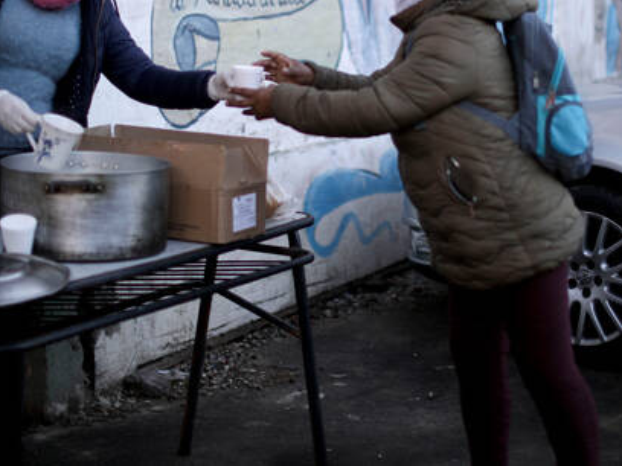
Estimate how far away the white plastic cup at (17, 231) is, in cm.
287.9
